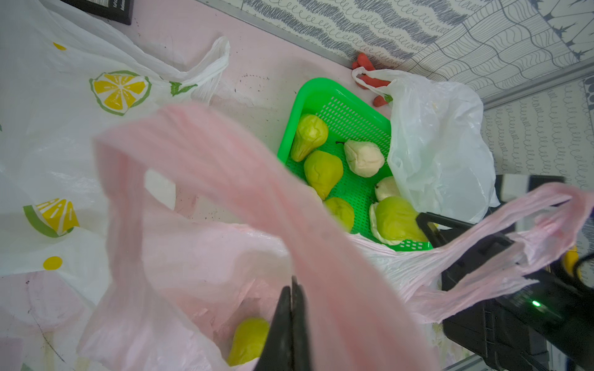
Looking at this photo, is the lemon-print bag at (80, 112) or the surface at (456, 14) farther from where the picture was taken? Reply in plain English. The surface at (456, 14) is more distant.
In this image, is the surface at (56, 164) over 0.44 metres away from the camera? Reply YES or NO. NO
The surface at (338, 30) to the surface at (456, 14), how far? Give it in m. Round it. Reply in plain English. They're about 0.23 metres apart.
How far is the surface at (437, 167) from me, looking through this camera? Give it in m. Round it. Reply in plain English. Estimated at 0.41 metres.
